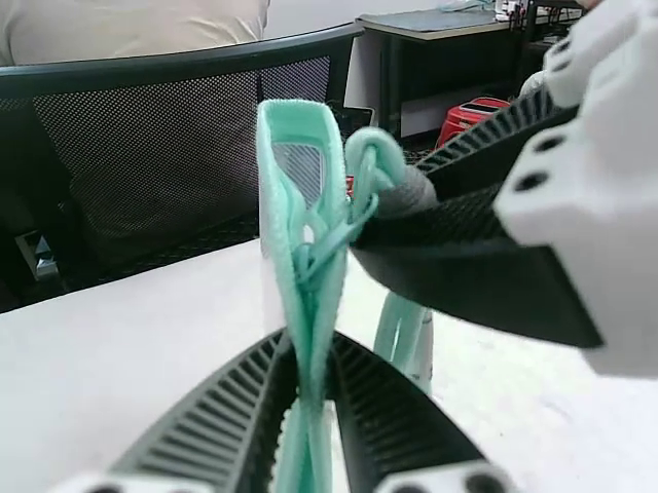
<question>Estimate how far from the lens the point at (x=208, y=295) is. [cm] Tell me briefly.</question>
<answer>Estimated at 40.6cm.</answer>
<question>Estimate how far from the lens the point at (x=206, y=414) is. [cm] Tell me briefly.</question>
<answer>Estimated at 9.3cm.</answer>
<question>Estimate how far from the lens the point at (x=505, y=363) is. [cm] Tell me briefly.</question>
<answer>Estimated at 33.1cm.</answer>
<question>Estimate how far from the lens the point at (x=288, y=341) is. [cm] Tell me briefly.</question>
<answer>Estimated at 12.1cm.</answer>
<question>Estimate how far from the lens the point at (x=173, y=23) is. [cm] Tell me briefly.</question>
<answer>Estimated at 65.5cm.</answer>
